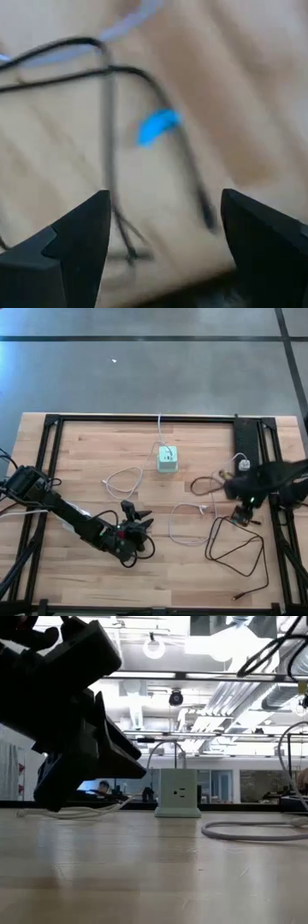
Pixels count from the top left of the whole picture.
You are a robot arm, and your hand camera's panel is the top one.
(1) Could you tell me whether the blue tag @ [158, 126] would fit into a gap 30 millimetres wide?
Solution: Yes
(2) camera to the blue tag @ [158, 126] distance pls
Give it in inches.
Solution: About 8 inches
